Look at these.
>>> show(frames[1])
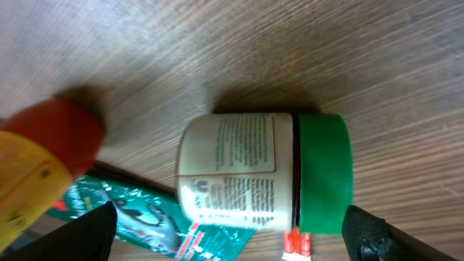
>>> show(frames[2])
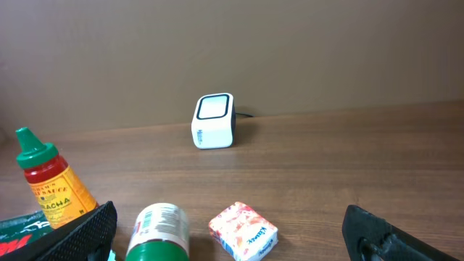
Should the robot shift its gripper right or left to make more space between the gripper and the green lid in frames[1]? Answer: Left
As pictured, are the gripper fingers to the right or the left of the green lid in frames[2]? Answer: Right
